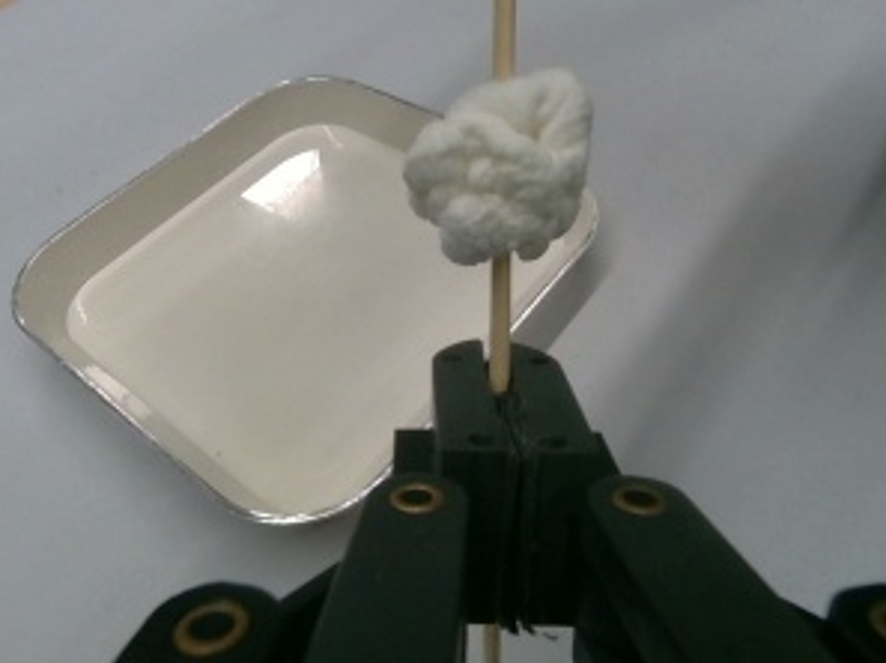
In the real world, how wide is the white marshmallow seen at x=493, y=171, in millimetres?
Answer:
Approx. 26 millimetres.
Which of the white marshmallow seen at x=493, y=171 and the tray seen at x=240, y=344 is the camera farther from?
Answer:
The tray.
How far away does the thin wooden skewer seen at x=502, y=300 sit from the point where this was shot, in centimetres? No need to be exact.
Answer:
Approx. 10 centimetres.
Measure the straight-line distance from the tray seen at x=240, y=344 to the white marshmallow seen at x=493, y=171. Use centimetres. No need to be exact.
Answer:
Approx. 14 centimetres.
